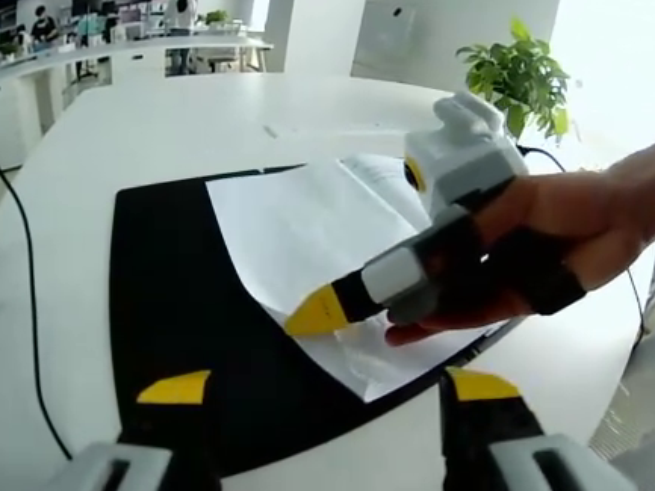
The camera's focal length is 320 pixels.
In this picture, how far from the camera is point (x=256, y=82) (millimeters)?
Approx. 833 millimeters.

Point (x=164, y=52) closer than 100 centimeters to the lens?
No.

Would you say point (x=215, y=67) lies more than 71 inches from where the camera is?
Yes.

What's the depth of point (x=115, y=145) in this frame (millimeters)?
Approx. 407 millimeters.

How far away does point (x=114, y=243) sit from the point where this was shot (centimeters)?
Approx. 25 centimeters.

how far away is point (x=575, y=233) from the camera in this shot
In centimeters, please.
Approx. 14 centimeters.

